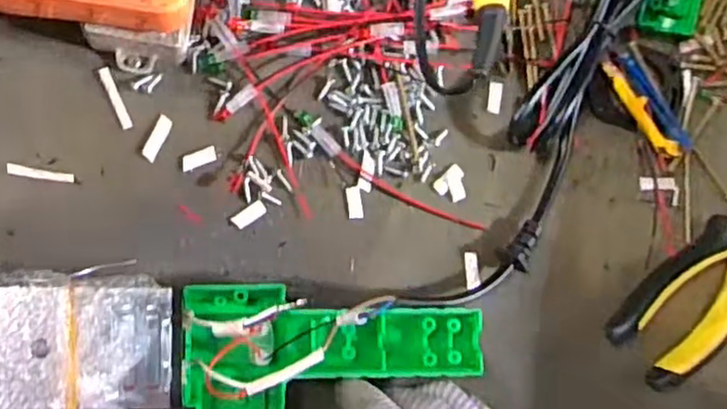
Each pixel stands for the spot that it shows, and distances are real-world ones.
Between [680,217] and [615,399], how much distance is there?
0.374 ft

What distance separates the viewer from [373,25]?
1.244ft

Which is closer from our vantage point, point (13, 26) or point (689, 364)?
point (13, 26)

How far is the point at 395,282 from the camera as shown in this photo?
37.9 cm

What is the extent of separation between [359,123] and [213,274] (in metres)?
0.116

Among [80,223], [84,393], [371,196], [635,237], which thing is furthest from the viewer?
[635,237]

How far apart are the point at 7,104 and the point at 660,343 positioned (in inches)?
15.24

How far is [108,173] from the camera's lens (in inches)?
13.34

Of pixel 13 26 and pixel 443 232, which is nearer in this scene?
pixel 13 26

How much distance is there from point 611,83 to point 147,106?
10.41 inches

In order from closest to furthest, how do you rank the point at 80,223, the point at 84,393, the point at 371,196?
the point at 84,393 → the point at 80,223 → the point at 371,196

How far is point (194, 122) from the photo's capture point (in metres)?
0.355

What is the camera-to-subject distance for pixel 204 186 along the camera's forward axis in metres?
0.354

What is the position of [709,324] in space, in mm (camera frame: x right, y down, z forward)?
(195, 69, 422)

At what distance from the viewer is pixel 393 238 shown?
382mm

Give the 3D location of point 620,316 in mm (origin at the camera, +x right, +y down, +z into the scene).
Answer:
(143, 64, 411)

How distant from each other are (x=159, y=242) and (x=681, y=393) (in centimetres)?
30.7

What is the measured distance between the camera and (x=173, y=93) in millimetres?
353

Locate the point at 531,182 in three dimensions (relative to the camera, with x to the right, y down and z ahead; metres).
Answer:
(0.093, -0.012, 0.408)

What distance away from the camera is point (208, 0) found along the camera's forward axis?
35.0 cm

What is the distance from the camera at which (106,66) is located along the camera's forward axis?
0.343 meters

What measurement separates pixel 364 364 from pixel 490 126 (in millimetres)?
156

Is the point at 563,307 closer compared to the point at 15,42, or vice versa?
the point at 15,42
